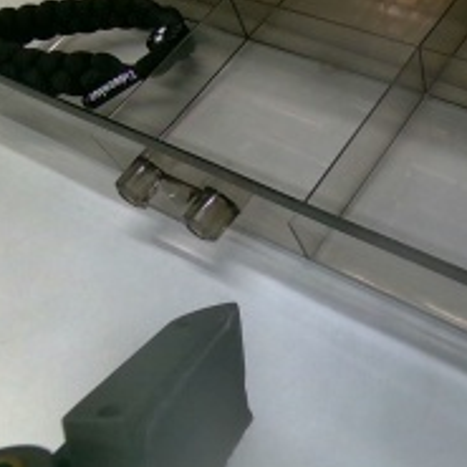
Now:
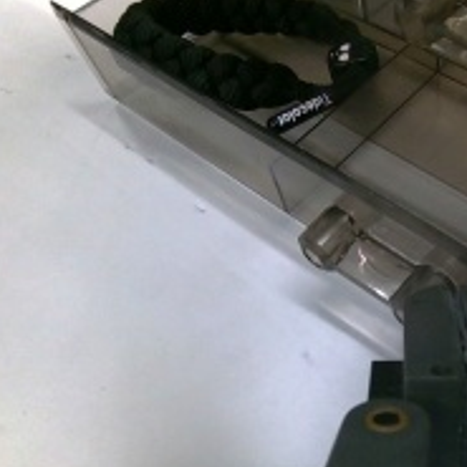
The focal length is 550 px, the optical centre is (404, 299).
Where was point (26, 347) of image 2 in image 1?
[22, 191]
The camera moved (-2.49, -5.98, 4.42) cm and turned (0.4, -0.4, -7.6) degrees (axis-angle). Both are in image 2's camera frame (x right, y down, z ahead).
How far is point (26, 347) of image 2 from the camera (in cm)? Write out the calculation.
Same point in image 1: (22, 191)
Lens distortion: small
Without the rotation = (22, 191) rotated by (-0.4, 0.4, 7.6) degrees = (46, 146)
Disparity in y = 146 - 347 = -201 px
Pixels from centre = 146 - 299 = -153 px
Depth = (focal length · move down - pixels from centre · move ahead) / disparity = (550 · (-5.98) - (-153) · 4.42) / (-201) = (-3289 - (-676.26)) / (-201) = -2612.74 / (-201) = 13.0 cm
